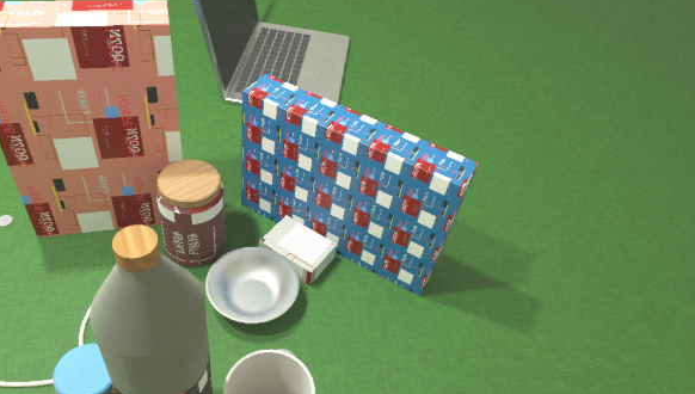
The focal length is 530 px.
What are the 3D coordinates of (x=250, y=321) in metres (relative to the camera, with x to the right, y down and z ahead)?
(-0.119, 0.152, 0.642)

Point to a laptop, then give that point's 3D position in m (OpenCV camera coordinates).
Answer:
(258, 41), at (-0.194, -0.339, 1.158)

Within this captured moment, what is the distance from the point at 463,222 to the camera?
2.841 ft

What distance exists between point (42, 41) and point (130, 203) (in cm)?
25.4

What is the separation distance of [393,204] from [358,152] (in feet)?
0.264

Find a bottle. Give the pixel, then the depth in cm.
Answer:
[155, 349], 38.3 cm

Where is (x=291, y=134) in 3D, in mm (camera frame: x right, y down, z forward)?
(-71, -80, 681)

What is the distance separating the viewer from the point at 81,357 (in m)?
0.505

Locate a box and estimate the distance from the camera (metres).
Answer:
(300, 247), 0.739 metres

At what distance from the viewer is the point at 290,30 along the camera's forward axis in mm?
1212

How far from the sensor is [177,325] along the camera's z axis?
15.32 inches

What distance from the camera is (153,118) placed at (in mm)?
640

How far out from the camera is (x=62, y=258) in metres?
0.703

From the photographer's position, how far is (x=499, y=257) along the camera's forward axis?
32.43 inches

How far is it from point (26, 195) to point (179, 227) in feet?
0.674

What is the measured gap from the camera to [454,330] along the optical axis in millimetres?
718
